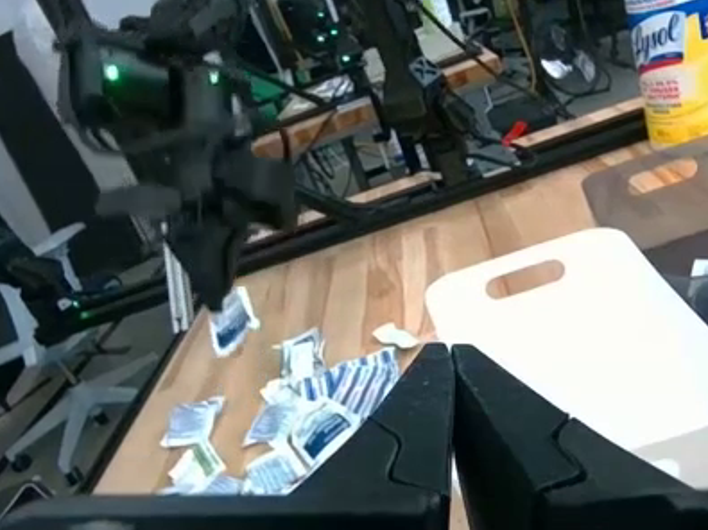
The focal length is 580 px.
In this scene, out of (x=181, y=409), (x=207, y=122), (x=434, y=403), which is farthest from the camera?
(x=181, y=409)

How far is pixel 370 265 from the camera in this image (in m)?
0.688

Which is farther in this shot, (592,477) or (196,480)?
(196,480)

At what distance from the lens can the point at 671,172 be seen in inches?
18.45

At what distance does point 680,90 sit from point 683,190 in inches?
6.77

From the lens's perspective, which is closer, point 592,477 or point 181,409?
point 592,477

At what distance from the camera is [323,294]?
66.7 cm

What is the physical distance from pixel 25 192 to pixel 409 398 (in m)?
4.590

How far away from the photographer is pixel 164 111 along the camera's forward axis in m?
0.477

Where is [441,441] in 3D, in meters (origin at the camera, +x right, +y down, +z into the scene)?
(0.011, 0.021, 0.068)

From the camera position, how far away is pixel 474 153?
0.798m

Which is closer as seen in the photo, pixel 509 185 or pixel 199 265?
pixel 199 265

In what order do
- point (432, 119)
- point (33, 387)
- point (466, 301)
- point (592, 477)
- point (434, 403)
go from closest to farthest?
point (592, 477) < point (434, 403) < point (466, 301) < point (432, 119) < point (33, 387)

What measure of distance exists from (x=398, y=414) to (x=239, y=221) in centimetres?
44.8

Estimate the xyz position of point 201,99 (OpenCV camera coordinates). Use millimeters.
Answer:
(-123, -135, 489)

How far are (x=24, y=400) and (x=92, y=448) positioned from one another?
1124mm

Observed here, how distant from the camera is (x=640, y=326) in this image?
354 millimetres

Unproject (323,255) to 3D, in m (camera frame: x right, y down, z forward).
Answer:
(-0.038, -0.013, 0.781)

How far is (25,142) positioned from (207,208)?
3.801m

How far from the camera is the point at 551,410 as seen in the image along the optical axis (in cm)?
7.6

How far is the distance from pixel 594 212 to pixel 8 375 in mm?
3519

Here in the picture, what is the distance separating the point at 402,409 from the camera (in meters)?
0.077

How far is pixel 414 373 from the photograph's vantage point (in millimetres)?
90
